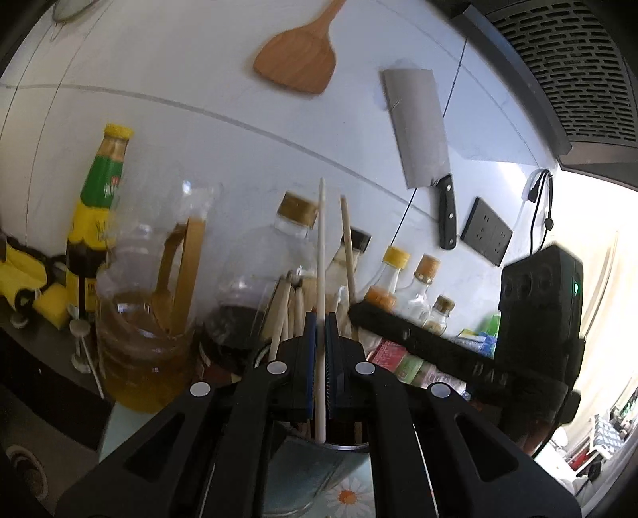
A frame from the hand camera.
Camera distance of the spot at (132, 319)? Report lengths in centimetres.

15.6 cm

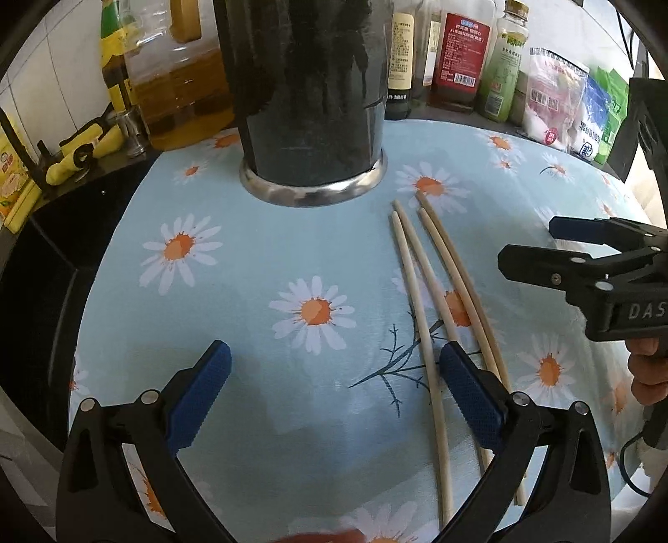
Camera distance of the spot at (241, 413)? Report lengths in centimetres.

9.9 cm

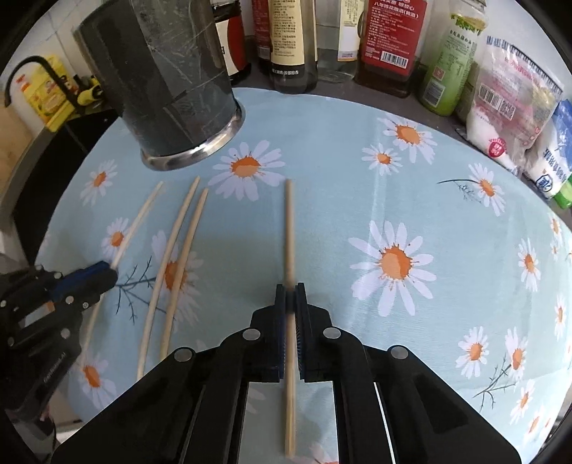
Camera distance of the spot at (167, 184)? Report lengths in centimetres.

16.8 cm

